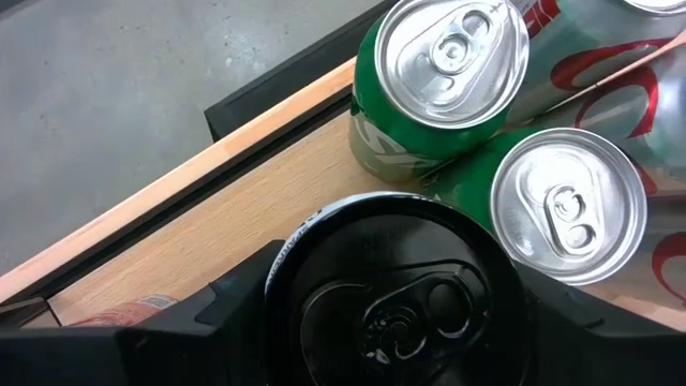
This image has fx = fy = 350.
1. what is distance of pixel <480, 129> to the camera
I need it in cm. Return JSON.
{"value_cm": 12.2}
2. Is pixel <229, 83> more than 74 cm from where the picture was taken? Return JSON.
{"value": true}
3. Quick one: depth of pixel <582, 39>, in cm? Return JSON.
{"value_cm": 13.9}
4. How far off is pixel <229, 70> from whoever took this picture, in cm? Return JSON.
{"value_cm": 113.3}
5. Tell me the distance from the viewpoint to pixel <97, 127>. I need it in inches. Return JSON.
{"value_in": 43.5}
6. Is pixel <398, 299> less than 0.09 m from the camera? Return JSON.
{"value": true}
